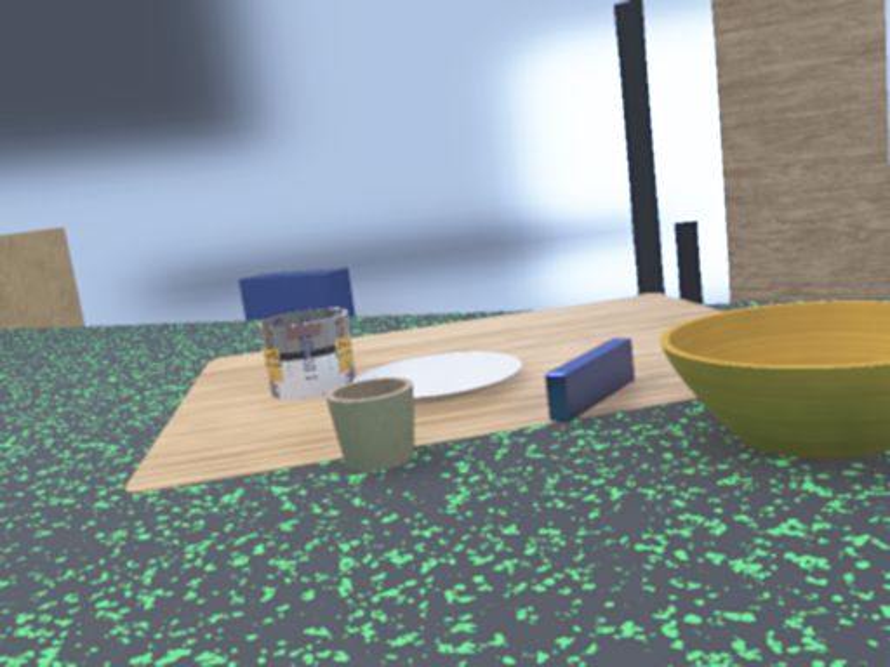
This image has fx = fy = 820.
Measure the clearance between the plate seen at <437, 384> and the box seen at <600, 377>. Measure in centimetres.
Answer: Roughly 7.4 centimeters.
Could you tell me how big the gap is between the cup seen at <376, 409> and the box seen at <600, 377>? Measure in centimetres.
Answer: Roughly 9.4 centimeters.
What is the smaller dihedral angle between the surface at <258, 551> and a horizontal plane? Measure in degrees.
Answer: Roughly 0°.
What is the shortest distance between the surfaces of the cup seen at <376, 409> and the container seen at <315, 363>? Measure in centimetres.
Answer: Roughly 16.8 centimeters.
